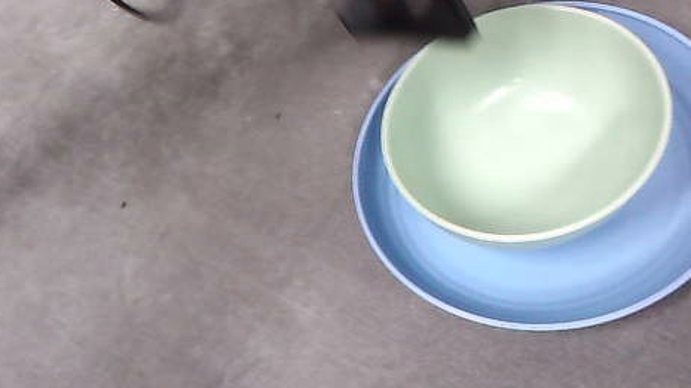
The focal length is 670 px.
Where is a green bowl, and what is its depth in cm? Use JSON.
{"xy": [526, 128], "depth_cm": 39.4}
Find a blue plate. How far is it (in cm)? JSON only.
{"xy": [605, 274], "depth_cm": 34.9}
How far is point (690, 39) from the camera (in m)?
0.357
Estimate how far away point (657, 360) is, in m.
0.325
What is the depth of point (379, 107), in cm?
40.9
